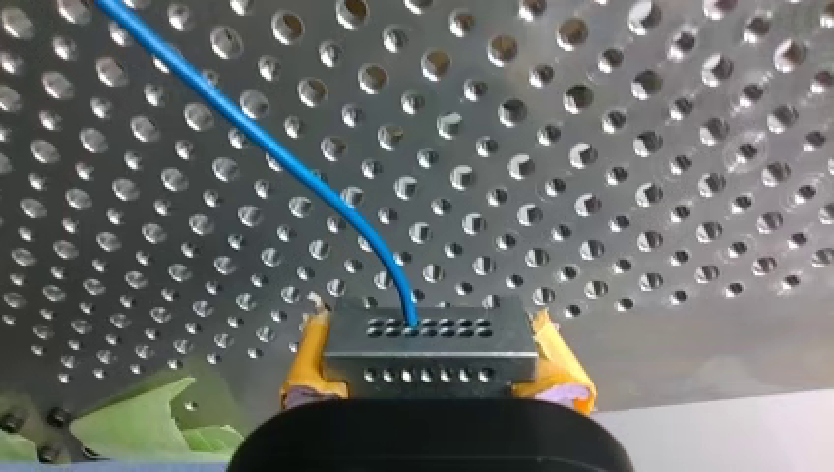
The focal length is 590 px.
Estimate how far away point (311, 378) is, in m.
0.124
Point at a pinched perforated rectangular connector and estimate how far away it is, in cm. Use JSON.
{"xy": [455, 358], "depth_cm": 12.1}
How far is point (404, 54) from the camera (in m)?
0.179
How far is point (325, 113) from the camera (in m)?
0.193
